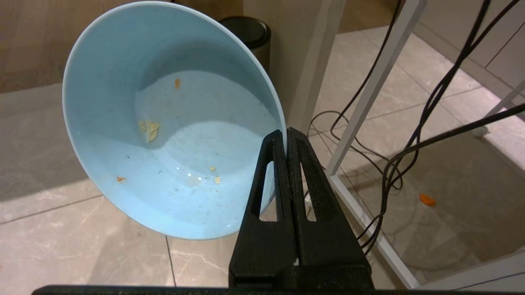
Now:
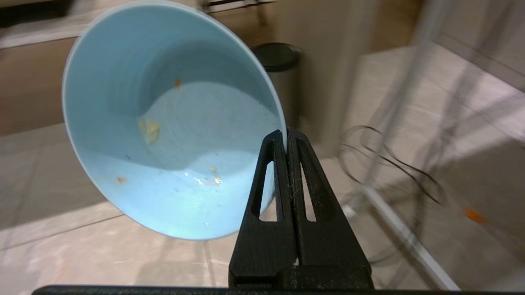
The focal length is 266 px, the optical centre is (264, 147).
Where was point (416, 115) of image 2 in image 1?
[382, 100]
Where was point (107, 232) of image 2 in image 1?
[52, 223]
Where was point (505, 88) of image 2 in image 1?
[463, 76]
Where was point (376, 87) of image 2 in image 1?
[345, 69]
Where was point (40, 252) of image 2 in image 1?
out of view
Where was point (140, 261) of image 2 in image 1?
[92, 254]
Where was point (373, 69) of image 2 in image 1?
[342, 50]
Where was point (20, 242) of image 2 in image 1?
out of view
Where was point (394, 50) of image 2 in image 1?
[364, 31]
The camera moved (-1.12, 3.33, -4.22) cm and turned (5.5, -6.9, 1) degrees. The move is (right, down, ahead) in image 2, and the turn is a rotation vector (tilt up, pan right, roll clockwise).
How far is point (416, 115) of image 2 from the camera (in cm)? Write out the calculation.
Same point in image 1: (382, 100)
Lens distortion: small
With the camera's turn undone = (382, 100) rotated by (-5.5, 6.9, -1) degrees = (420, 121)
Parallax in y = 121 - 115 = 6 px, too small to triangulate
Estimated depth ≈ 115.5 cm
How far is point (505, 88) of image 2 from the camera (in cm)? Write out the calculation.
Same point in image 1: (463, 76)
Lens distortion: small
With the camera's turn undone = (463, 76) rotated by (-5.5, 6.9, -1) degrees = (511, 93)
Parallax in x = 511 - 505 = 6 px, too small to triangulate
Estimated depth ≈ 128.1 cm
